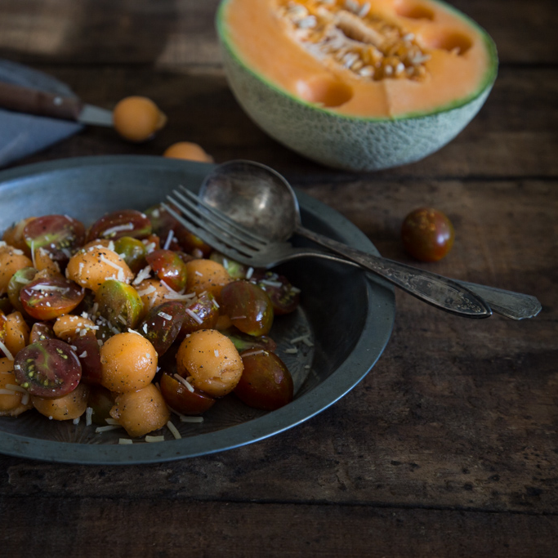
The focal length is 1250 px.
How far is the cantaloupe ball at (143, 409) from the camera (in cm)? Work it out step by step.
Endpoints: (111, 416), (161, 394)
Physical size ≈ 2.5 cm
Size in the image = √((161 - 111)² + (416 - 394)²) = 55 px
Distance = focal length × physical size / size in the image = 1250 × 2.5 / 55 = 56.8 cm
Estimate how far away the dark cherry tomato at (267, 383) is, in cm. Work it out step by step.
Endpoints: (263, 349), (263, 409)
Physical size ≈ 2.8 cm
Size in the image = 409 - 349 = 60 px
Distance = focal length × physical size / size in the image = 1250 × 2.8 / 60 = 58.3 cm
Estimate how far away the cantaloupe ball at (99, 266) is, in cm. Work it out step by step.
Endpoints: (66, 273), (133, 273)
Physical size ≈ 3.2 cm
Size in the image = 133 - 66 = 67 px
Distance = focal length × physical size / size in the image = 1250 × 3.2 / 67 = 59.7 cm
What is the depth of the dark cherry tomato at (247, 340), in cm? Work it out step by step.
Endpoints: (221, 332), (276, 346)
Physical size ≈ 2.8 cm
Size in the image = √((276 - 221)² + (346 - 332)²) = 57 px
Distance = focal length × physical size / size in the image = 1250 × 2.8 / 57 = 61.4 cm
